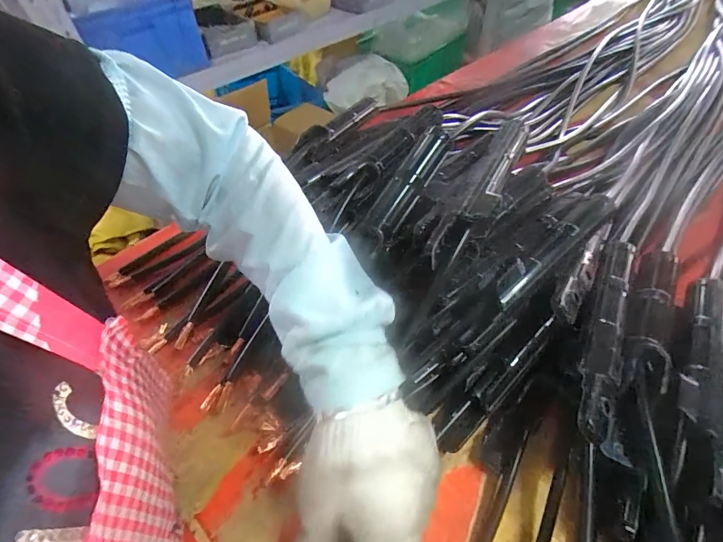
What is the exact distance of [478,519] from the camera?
27.8cm

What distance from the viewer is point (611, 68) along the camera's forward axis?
0.660m

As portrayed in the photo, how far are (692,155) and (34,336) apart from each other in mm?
702

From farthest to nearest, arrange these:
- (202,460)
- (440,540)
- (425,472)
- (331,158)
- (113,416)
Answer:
(331,158), (202,460), (440,540), (425,472), (113,416)

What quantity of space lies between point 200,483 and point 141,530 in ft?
0.336

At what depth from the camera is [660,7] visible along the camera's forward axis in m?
0.779

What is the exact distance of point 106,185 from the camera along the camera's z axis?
23.4cm

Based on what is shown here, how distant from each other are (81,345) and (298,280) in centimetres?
11.6

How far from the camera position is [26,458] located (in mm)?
164

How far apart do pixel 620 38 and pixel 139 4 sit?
1.429 metres

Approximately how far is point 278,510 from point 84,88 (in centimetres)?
30.0

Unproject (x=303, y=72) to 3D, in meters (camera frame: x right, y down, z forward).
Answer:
(-0.297, -1.033, 2.055)

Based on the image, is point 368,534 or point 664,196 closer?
point 368,534

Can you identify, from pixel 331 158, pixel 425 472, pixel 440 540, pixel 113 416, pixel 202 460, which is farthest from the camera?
pixel 331 158

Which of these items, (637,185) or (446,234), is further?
(637,185)

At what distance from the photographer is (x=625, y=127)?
54.9 centimetres

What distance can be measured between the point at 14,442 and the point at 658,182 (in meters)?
0.618

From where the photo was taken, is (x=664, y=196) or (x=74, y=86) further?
(x=664, y=196)

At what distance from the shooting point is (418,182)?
0.344 m

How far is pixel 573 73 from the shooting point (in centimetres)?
65.1

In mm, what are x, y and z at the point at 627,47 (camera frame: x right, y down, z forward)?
(479, -402, 692)

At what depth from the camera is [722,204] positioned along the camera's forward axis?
1.511 feet

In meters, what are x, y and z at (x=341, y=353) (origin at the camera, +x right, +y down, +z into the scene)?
(-0.012, 0.050, 0.234)
